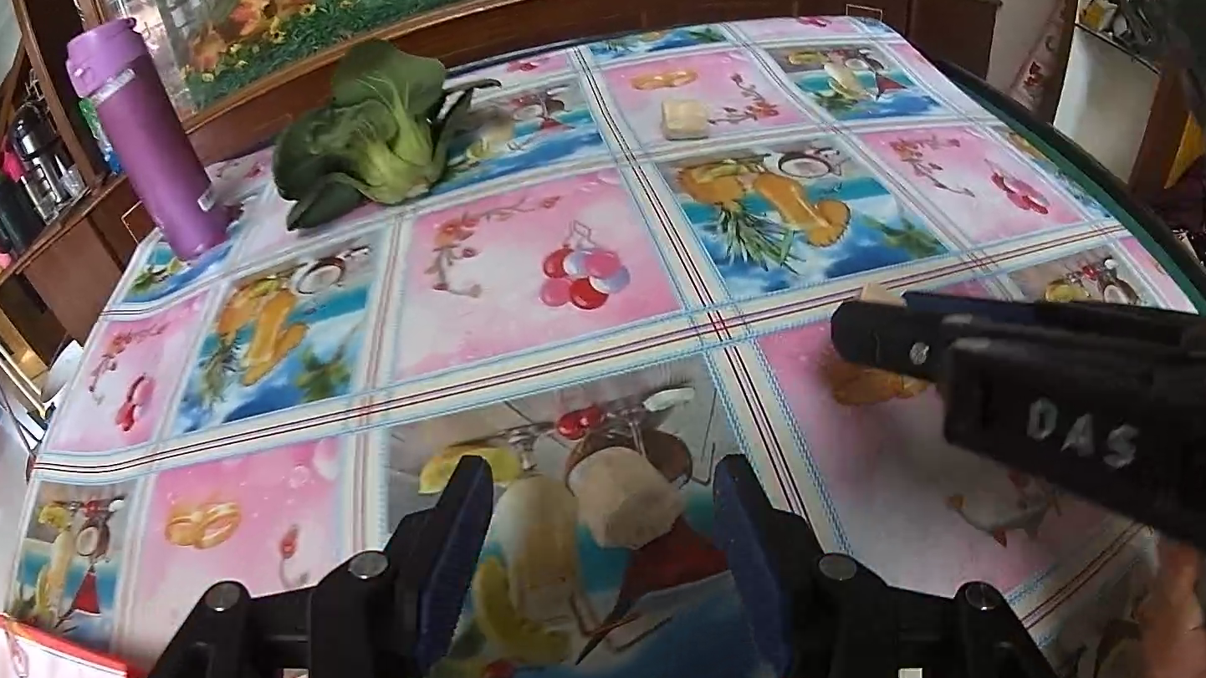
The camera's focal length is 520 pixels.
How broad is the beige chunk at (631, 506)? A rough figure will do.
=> ~29 millimeters
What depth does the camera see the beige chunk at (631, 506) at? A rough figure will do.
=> ~154 millimeters
